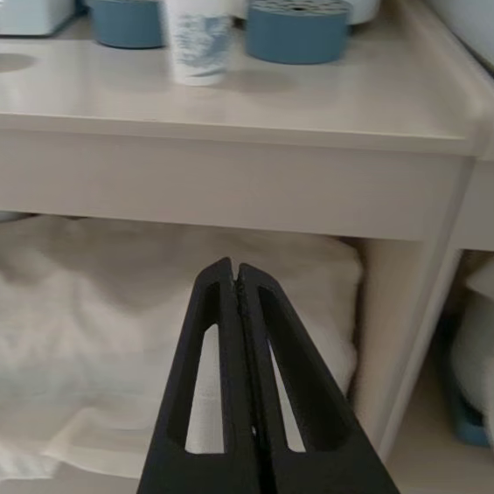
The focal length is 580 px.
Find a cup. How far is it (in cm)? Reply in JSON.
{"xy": [199, 33], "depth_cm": 54.1}
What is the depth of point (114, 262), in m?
0.825
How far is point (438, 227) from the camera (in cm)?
53.7
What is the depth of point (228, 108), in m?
0.531
